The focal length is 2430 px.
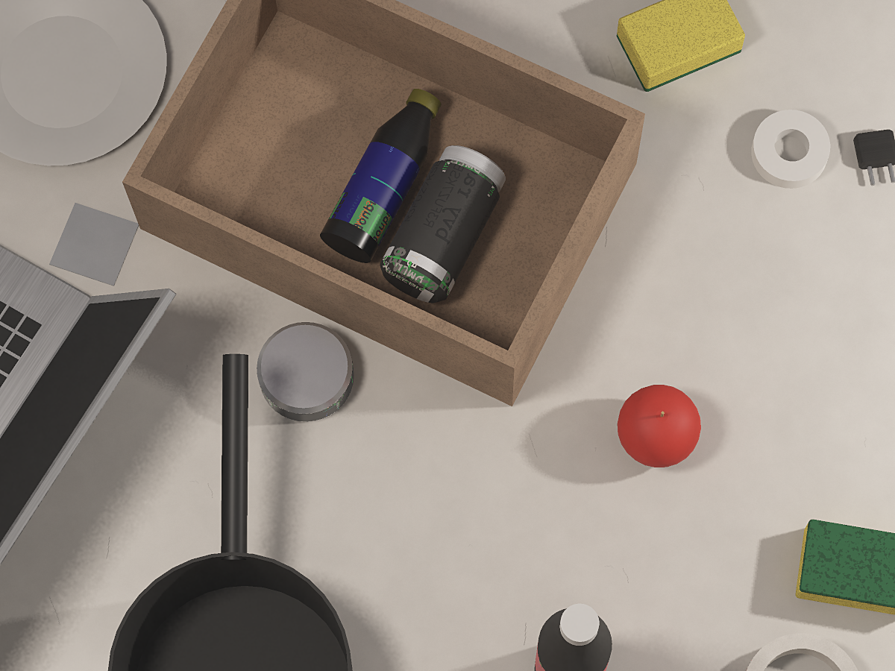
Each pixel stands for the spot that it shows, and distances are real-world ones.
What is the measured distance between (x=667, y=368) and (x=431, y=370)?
0.695 feet

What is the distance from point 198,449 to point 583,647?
0.443 m

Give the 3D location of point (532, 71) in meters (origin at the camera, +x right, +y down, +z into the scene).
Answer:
(0.075, -0.232, 2.141)

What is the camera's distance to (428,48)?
2195 mm

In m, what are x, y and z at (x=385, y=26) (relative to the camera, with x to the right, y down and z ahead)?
(-0.056, -0.279, 2.197)

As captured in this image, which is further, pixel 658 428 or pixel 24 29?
pixel 24 29

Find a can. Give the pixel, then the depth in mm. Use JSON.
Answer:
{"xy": [305, 371], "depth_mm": 2149}

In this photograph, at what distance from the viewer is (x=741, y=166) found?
7.351 ft

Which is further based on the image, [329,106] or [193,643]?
[329,106]

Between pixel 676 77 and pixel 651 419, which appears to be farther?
pixel 676 77

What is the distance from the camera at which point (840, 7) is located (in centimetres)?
228.7

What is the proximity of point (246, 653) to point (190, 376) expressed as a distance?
0.846ft

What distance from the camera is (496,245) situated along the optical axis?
7.273ft

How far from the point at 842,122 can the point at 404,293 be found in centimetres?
43.8

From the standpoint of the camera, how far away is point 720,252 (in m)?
2.216

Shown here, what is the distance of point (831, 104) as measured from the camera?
225.8cm

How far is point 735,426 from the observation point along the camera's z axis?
2166 mm

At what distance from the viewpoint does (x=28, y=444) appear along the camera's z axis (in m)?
2.057
